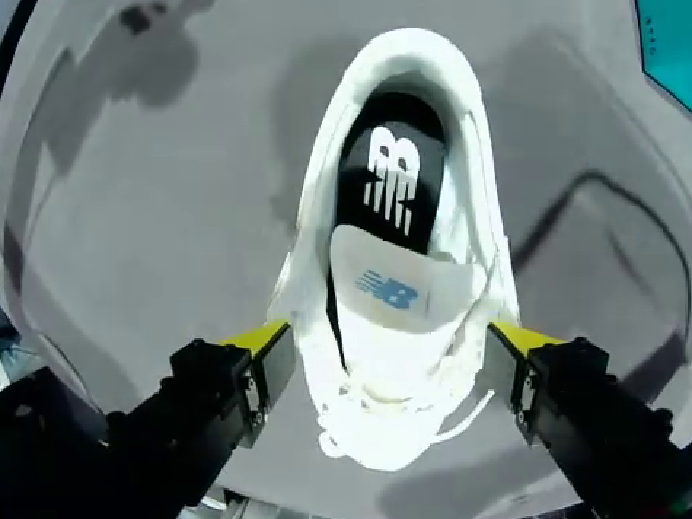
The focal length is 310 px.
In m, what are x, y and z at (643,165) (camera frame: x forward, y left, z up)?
(0.176, -0.273, 0.076)

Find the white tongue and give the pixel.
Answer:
(391,289)

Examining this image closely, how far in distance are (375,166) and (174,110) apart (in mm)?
189

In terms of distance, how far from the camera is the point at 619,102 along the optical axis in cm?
16.6

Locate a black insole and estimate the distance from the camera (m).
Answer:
(391, 171), 0.163 m

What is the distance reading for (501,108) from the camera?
0.186m

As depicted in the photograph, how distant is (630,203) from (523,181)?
123 millimetres

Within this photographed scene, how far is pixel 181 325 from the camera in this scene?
25.4cm

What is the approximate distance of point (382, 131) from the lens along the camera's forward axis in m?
0.154

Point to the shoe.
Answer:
[391, 449]

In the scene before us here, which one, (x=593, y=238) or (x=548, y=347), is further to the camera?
(x=593, y=238)

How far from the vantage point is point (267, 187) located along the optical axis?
8.60 inches

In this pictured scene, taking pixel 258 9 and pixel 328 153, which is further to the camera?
pixel 258 9

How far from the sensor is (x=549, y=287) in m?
0.212

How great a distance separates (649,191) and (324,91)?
31.0 cm

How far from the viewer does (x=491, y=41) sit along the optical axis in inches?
6.85

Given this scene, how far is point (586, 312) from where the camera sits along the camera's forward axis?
213mm

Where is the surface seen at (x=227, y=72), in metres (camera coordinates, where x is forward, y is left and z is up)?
(0.202, 0.101, 0.144)

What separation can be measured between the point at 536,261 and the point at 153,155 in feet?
1.094

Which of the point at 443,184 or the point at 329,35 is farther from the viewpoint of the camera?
the point at 329,35
